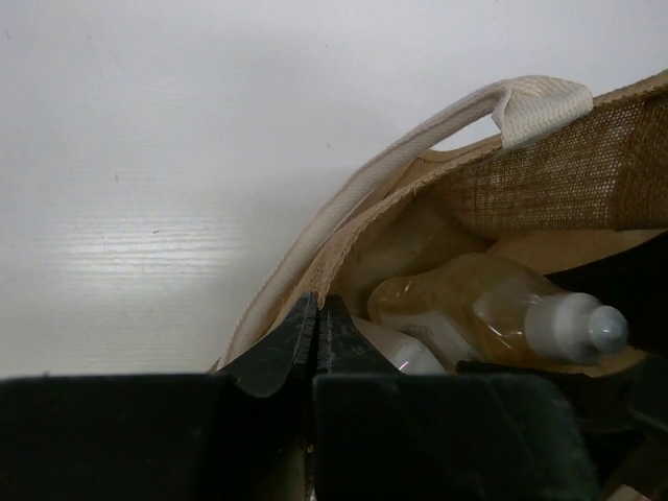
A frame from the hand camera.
From one end to the other, the pale yellow-green bottle is roughly 5 in.
The estimated depth of the pale yellow-green bottle from the camera is 7 in.
Comparing the bag with the cream strap handle, the object at greater depth is the bag.
